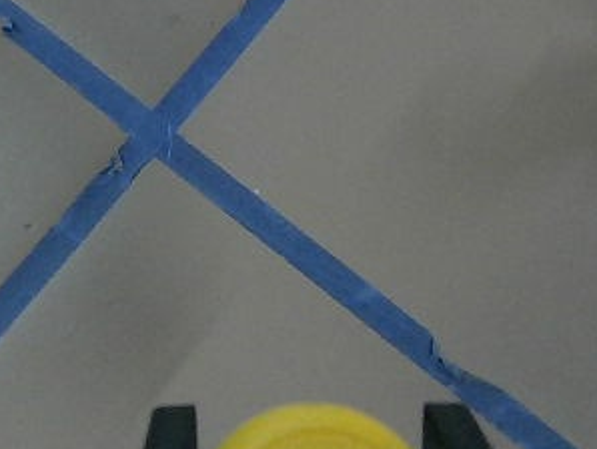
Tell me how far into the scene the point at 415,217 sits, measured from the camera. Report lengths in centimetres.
Around 28.4 cm.
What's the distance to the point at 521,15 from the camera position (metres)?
Around 0.295 m.
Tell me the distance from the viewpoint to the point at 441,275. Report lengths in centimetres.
Around 28.2 cm.
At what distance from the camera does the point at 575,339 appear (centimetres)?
Around 28.2 cm.
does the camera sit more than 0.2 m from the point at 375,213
Yes.
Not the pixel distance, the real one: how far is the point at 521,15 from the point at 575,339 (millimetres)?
Around 101 mm.
